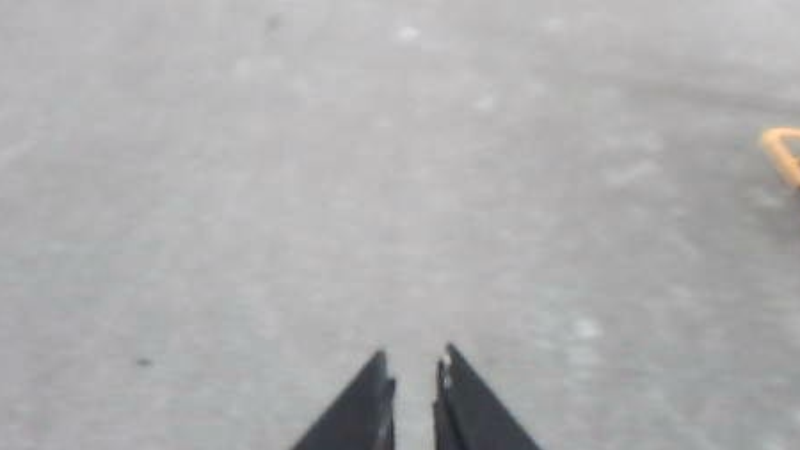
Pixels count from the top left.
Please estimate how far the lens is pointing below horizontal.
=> 38 deg
